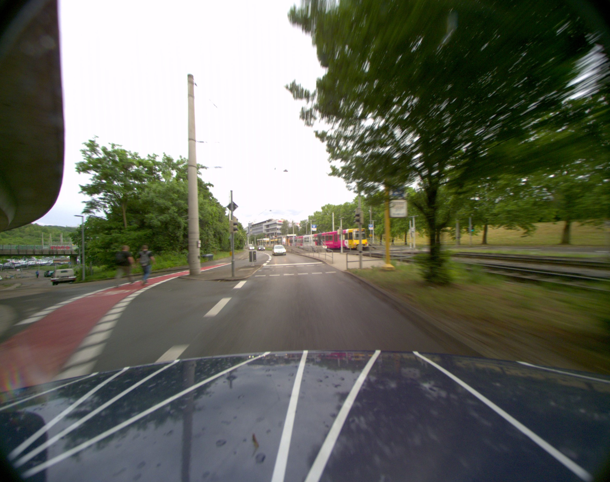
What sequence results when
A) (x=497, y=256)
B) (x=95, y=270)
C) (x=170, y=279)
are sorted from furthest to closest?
(x=95, y=270), (x=497, y=256), (x=170, y=279)

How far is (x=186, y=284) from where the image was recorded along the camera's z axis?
997 centimetres

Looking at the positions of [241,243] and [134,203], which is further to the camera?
[241,243]

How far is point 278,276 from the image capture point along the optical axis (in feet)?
35.8

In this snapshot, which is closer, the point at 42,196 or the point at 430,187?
the point at 430,187

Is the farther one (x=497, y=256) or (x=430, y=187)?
(x=497, y=256)

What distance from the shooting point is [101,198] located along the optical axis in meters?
21.5

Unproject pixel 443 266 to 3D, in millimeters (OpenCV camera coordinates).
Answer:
(3619, 602, 5653)

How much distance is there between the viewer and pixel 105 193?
21.4m

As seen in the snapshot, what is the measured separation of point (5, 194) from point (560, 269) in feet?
152

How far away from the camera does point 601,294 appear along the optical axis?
5.93m

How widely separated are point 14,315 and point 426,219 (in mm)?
12019

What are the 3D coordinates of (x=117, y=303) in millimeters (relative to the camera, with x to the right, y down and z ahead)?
(-6028, 1913, 6824)

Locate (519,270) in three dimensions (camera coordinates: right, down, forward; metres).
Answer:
(9.38, 1.20, 9.44)

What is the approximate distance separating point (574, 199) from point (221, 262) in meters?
39.0

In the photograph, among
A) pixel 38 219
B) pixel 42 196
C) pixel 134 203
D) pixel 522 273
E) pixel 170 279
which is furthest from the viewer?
pixel 38 219

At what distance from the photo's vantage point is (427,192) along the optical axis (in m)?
5.88

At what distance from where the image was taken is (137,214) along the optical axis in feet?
82.0

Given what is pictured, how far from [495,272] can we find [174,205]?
25.2 meters

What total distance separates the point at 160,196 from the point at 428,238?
73.0 feet

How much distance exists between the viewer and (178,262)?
64.6ft

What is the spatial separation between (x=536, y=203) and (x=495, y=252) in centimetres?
1672

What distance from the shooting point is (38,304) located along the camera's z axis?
7385 millimetres
